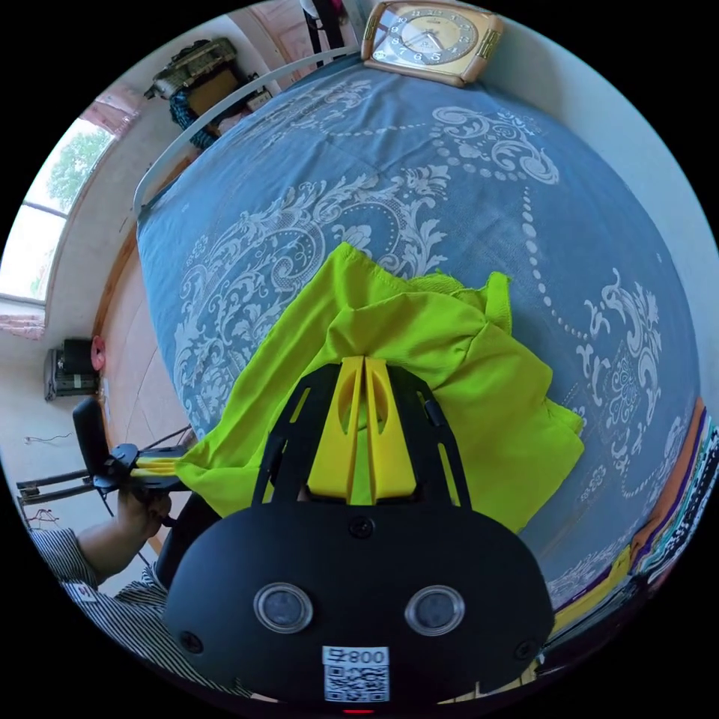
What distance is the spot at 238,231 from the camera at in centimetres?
39.2 cm
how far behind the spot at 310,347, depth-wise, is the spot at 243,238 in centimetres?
6.5 cm
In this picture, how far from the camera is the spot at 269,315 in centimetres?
36.2 cm
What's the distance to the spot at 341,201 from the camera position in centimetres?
34.9 cm
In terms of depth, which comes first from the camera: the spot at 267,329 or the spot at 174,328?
the spot at 267,329
